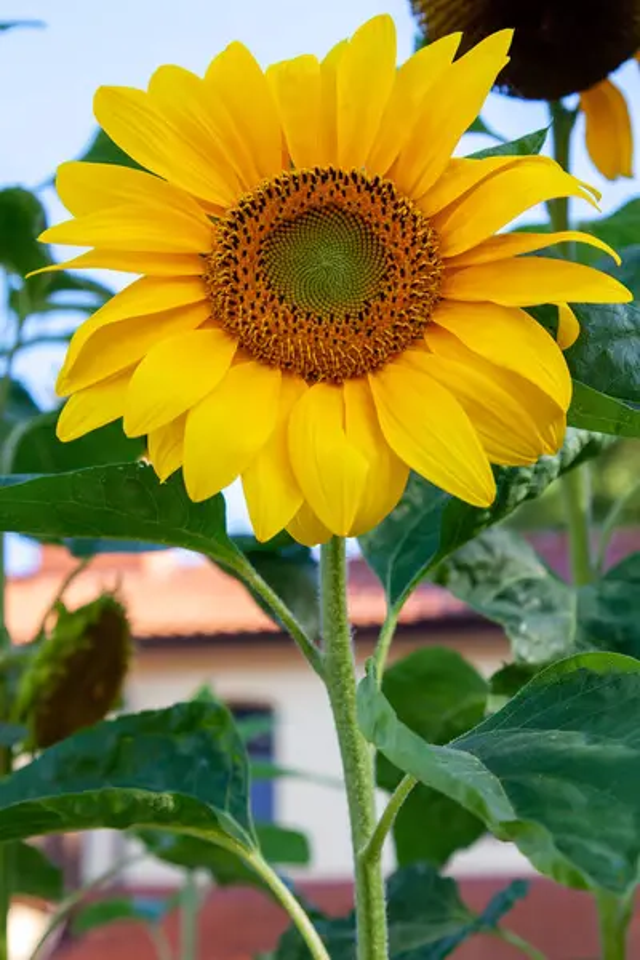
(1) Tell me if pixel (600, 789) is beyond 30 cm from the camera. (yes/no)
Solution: Yes
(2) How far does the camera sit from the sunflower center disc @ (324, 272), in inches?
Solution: The depth is 30.3 in.
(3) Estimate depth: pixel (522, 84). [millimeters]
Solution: 986 mm, roughly.
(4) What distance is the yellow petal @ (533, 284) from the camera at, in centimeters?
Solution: That's 71.4 cm.
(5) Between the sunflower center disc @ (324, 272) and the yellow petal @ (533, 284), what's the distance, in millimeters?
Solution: Looks like 93 mm.
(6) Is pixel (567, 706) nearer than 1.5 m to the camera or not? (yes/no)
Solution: Yes
